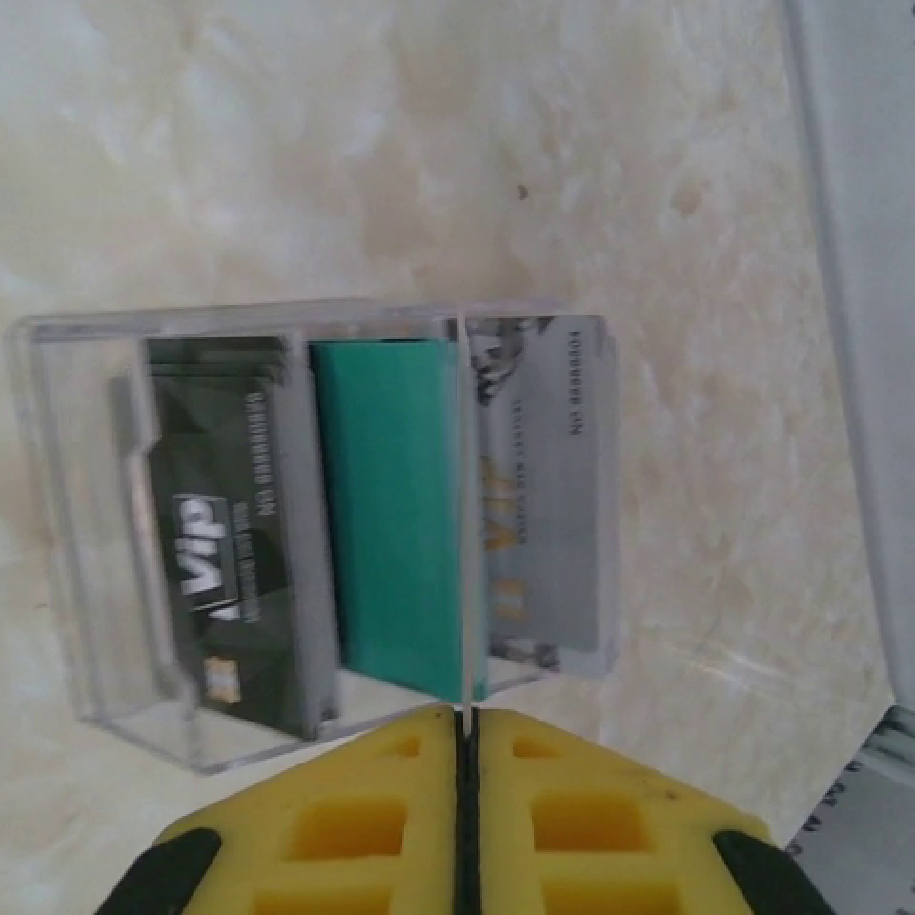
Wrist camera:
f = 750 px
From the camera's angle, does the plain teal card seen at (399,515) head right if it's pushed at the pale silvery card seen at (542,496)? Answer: Yes.
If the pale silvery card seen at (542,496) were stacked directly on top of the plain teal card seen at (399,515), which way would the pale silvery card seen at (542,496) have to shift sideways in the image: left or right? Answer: Left.
